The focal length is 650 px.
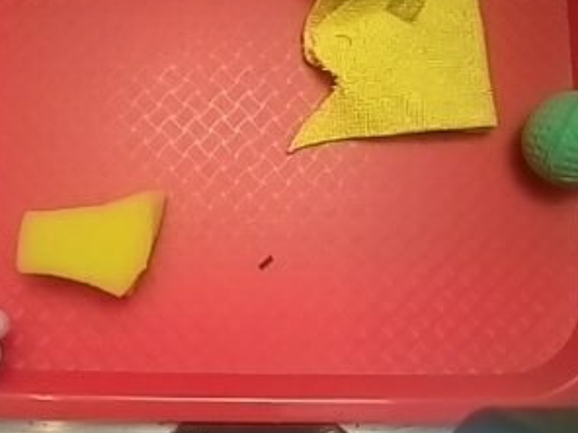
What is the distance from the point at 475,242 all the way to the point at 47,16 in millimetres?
218

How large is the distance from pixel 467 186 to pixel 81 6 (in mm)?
193

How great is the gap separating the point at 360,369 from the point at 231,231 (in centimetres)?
8.2

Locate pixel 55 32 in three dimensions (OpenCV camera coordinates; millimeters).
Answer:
(-104, -84, 281)

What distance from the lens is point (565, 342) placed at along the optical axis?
0.301m

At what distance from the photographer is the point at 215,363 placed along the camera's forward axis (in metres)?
0.276

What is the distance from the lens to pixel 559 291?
0.305m

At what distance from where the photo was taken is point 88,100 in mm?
280

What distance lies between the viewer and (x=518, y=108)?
0.310 m

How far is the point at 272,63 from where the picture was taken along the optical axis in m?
0.295

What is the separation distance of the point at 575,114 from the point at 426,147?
60mm

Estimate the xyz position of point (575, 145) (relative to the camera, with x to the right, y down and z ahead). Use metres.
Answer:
(0.117, -0.029, 0.282)

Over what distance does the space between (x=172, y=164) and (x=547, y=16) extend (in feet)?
0.617

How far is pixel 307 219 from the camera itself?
11.37 inches

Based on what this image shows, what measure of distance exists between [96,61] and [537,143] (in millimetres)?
195

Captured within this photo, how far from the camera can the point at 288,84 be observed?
295mm

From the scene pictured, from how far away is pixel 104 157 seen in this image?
0.278 metres

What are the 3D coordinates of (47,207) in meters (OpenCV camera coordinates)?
(-0.105, -0.004, 0.271)
